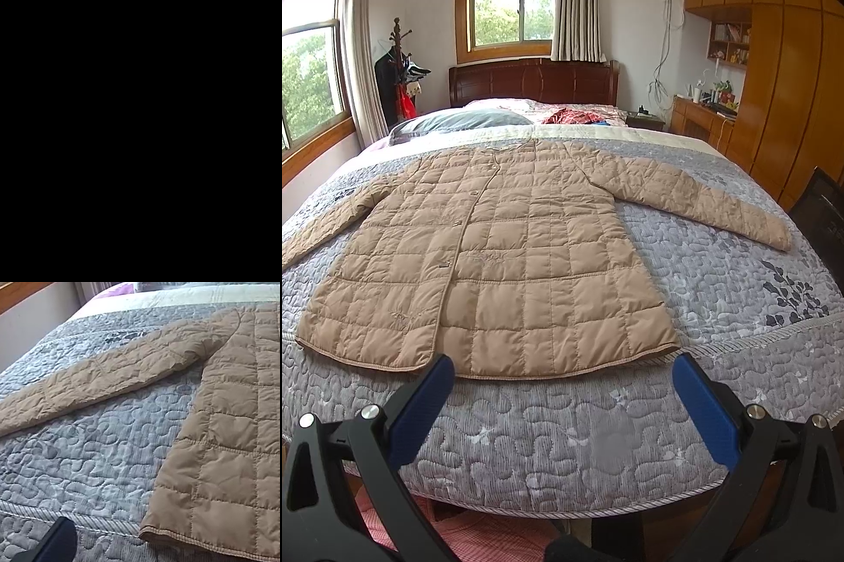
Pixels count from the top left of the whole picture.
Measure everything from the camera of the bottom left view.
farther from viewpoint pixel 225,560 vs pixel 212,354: pixel 212,354
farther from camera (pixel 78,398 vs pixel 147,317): pixel 147,317
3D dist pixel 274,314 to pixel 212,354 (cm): 20.4
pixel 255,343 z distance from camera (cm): 47.1
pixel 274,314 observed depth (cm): 55.0
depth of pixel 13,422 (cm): 45.6
